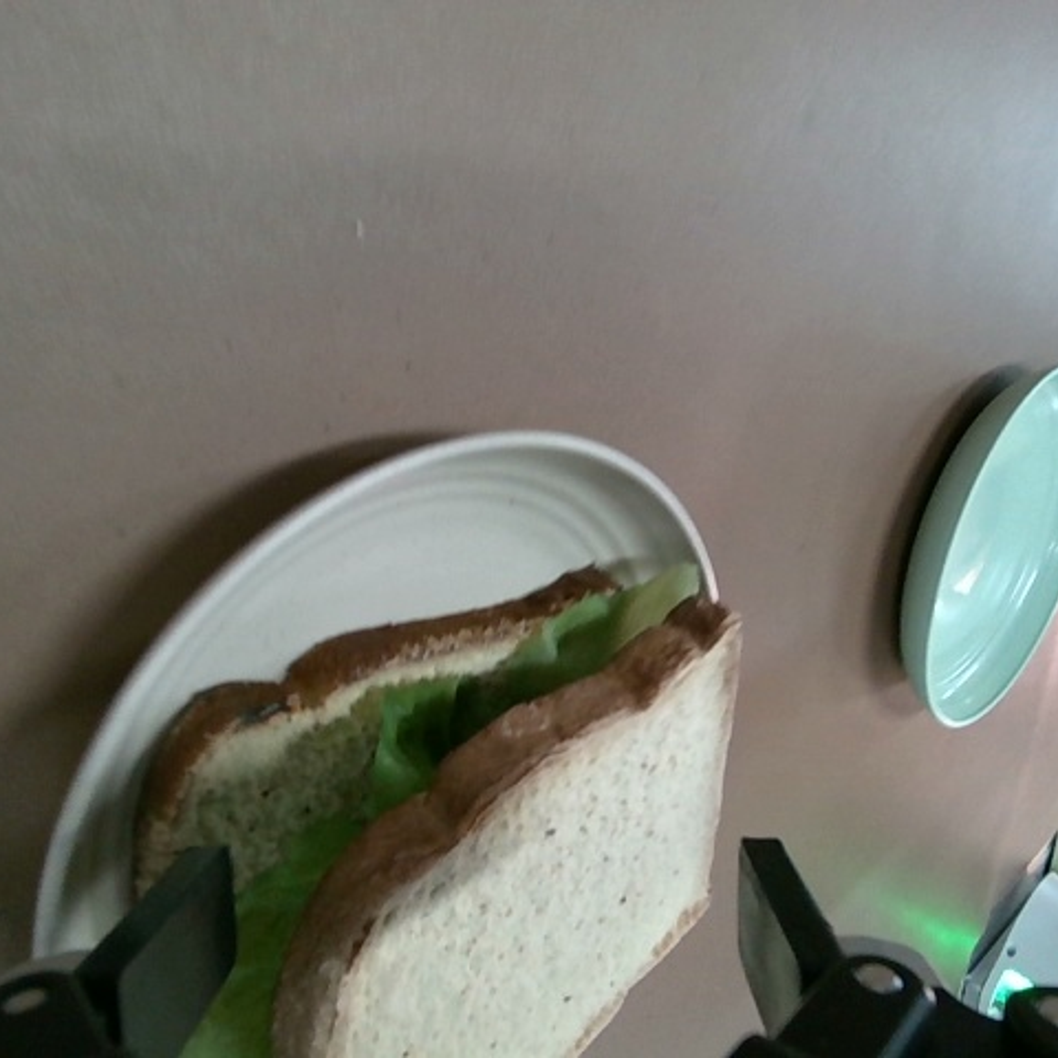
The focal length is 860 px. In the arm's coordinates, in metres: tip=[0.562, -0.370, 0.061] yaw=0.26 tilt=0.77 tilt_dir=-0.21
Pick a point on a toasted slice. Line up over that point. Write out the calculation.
Toasted slice: pixel (490, 920)
Spot straight below the gripper: (466, 838)
Offset right in the image ≈ 0.003 m
Offset up in the image ≈ -0.024 m
Image right, in the arm's axes = (cos(yaw), sin(yaw)) = (cos(0.26), sin(0.26)) = (0.966, 0.257)
Image up, in the arm's axes = (-sin(yaw), cos(yaw)) = (-0.257, 0.966)
Move = offset right × image right + offset up × image up = 0.003 × (0.966, 0.257) + (-0.024) × (-0.257, 0.966) = (0.009, -0.022) m
Goal = tip + move = (0.562, -0.370) + (0.009, -0.022) = (0.571, -0.392) m
Distance to move = √(0.009² + (-0.022)²) = 0.024 m
Lined up to begin with (within 0.02 m)? 0.024 ≥ 0.02, so no
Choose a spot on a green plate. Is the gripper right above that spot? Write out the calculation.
Green plate: pixel (1001, 534)
Spot straight below the gripper: (466, 838)
Offset right in the image ≈ 0.406 m
Offset up in the image ≈ -0.072 m (as if seen from straight overhead; perspective puts the point's pixel above the landing spot)
Image right, in the arm's axes = (cos(yaw), sin(yaw)) = (cos(0.26), sin(0.26)) = (0.966, 0.257)
Image up, in the arm's axes = (-sin(yaw), cos(yaw)) = (-0.257, 0.966)
Move = offset right × image right + offset up × image up = 0.406 × (0.966, 0.257) + (-0.072) × (-0.257, 0.966) = (0.411, 0.035) m
Goal = tip + move = (0.562, -0.370) + (0.411, 0.035) = (0.973, -0.335) m
Distance to move = √(0.411² + 0.035²) = 0.412 m
Lined up (within 0.02 m)? 0.412 ≥ 0.02, so no
